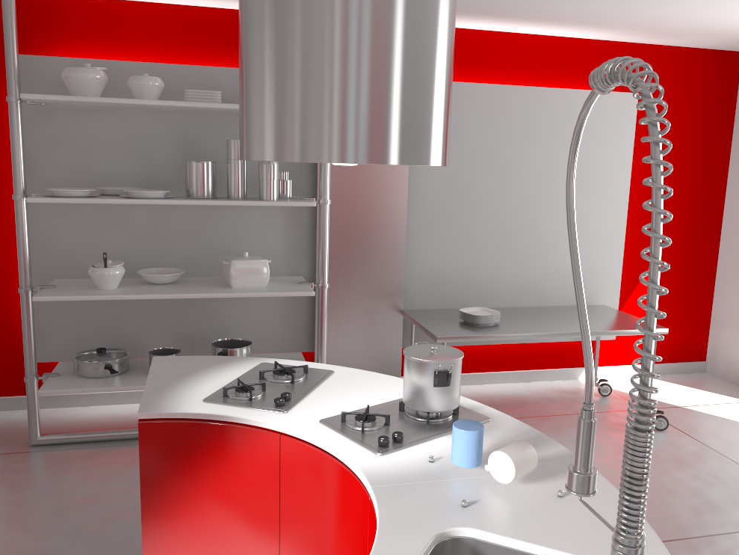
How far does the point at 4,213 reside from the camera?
414 cm

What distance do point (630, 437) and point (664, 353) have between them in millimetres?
5125

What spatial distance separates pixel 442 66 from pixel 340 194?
2413 millimetres

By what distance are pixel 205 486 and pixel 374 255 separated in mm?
2472

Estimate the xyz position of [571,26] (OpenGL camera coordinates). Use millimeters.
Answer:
(1358, 1687, -4450)

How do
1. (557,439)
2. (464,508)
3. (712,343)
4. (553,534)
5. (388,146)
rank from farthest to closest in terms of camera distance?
(712,343)
(557,439)
(388,146)
(464,508)
(553,534)

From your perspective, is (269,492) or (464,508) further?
(269,492)

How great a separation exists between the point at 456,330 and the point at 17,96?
273cm

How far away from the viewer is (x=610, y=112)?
4657 mm

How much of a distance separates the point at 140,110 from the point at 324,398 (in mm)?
2441

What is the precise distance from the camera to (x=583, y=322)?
953 millimetres

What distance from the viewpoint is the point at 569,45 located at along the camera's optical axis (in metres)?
4.82

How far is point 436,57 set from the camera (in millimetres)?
1824

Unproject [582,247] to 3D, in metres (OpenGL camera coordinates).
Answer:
(1.54, 0.21, -4.79)

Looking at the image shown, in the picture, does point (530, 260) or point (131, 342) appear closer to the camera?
point (131, 342)

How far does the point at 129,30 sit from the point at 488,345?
10.8ft

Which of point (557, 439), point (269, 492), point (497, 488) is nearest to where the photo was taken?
point (497, 488)

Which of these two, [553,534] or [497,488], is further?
[497,488]

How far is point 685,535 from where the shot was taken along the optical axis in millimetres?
3061

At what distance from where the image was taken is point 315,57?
1715 mm

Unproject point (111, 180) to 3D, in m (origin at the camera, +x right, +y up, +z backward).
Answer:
(-1.54, 0.58, -3.97)

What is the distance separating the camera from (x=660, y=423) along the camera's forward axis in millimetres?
4263

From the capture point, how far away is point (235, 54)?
14.1ft
